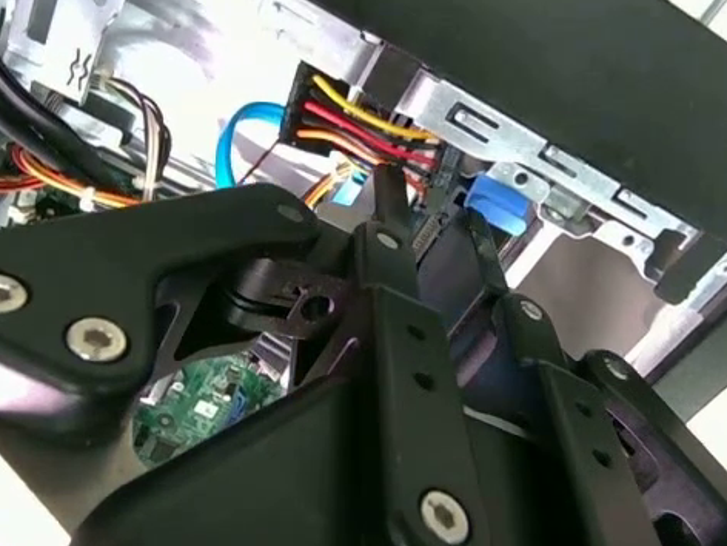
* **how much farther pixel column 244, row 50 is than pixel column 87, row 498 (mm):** 226
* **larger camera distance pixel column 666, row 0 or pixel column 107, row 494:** pixel column 666, row 0
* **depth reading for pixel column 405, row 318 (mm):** 94
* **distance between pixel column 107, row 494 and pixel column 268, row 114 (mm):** 142
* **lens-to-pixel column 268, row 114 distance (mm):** 189
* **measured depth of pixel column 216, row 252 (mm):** 93
